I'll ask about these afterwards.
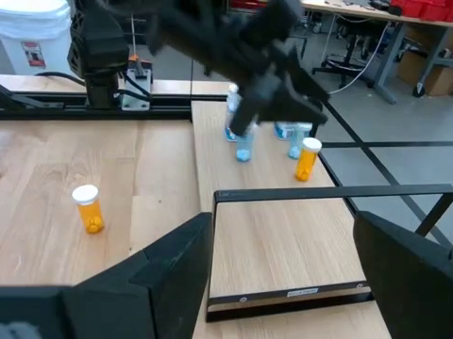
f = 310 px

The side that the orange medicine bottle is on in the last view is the left.
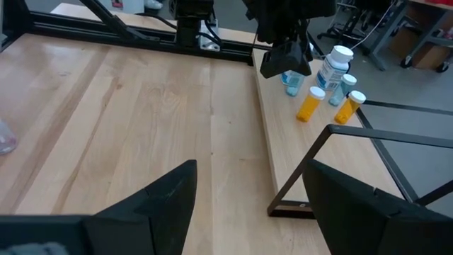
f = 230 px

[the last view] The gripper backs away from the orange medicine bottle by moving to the left.
